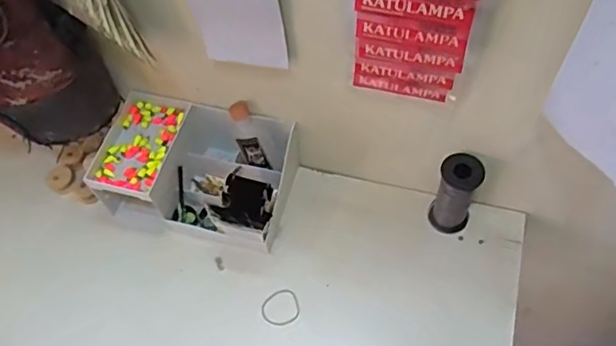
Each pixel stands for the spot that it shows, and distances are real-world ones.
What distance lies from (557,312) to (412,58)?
789 mm

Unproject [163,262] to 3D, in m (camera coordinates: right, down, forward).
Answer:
(-0.186, 0.116, 0.741)

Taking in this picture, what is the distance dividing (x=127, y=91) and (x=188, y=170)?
0.433 ft

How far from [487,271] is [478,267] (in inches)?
0.50

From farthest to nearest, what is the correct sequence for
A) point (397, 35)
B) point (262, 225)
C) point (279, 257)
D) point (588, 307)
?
point (588, 307)
point (279, 257)
point (262, 225)
point (397, 35)

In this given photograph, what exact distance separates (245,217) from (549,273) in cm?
69.4

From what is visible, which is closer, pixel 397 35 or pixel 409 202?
pixel 397 35

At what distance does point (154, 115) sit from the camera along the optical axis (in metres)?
0.759

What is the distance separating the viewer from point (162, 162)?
2.337 ft

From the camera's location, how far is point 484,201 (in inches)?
29.73

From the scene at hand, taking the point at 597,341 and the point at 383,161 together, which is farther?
the point at 597,341

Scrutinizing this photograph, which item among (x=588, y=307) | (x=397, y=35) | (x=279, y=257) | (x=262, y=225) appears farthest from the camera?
(x=588, y=307)

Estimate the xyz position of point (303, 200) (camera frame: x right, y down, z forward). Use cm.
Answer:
(-0.7, 3.7, 77.9)

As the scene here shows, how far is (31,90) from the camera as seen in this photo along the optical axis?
63.6 centimetres

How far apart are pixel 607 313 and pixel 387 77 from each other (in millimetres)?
757

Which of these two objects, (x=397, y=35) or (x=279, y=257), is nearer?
(x=397, y=35)

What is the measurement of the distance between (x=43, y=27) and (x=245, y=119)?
24.8 centimetres

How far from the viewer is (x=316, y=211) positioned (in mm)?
768

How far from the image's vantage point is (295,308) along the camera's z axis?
2.302ft

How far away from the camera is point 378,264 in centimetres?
72.9

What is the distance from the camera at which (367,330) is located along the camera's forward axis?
68.7cm

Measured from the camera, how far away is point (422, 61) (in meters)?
0.544

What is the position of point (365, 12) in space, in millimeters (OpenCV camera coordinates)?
(50, -140, 499)
